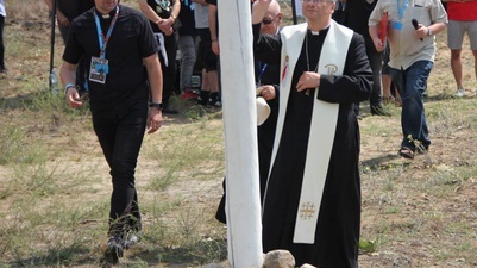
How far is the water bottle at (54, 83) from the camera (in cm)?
1428.5
